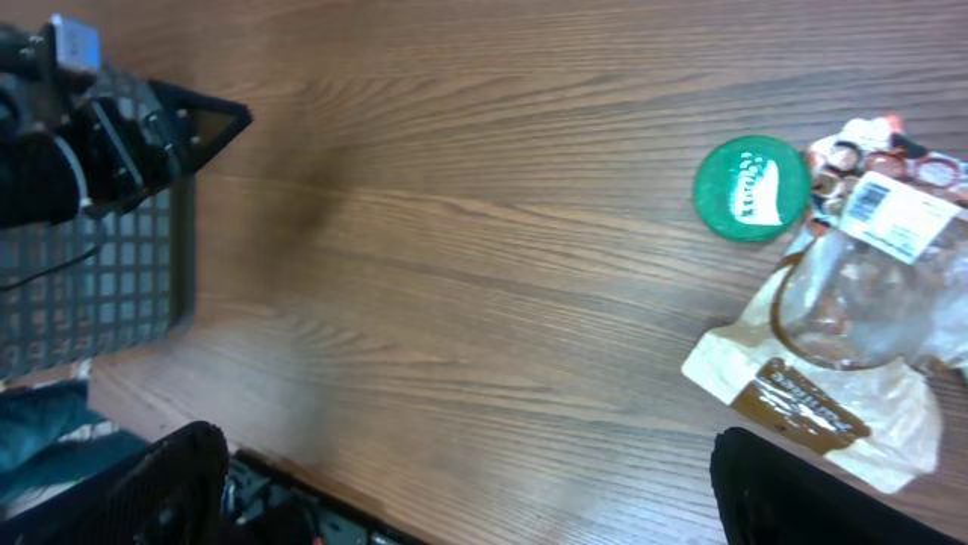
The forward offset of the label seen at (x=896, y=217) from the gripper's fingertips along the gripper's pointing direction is 20.9 cm.
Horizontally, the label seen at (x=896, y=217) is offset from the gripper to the right.
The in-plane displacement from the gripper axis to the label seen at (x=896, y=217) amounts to 24.9 cm to the right and 2.1 cm down.
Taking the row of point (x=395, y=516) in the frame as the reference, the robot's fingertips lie above it.
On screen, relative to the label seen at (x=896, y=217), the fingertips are lower.
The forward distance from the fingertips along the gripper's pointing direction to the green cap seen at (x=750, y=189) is 22.2 cm.
